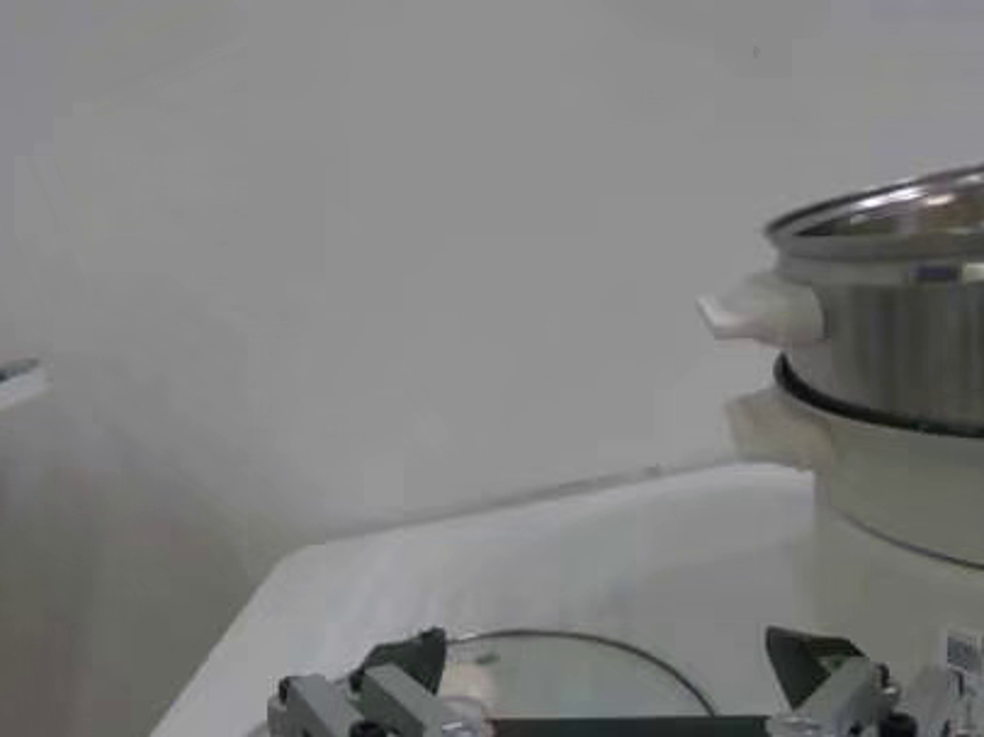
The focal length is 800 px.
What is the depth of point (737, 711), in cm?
40.0
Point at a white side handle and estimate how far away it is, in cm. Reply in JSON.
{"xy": [766, 312], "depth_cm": 33.8}
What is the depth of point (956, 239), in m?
0.265
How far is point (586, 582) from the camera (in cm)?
55.7
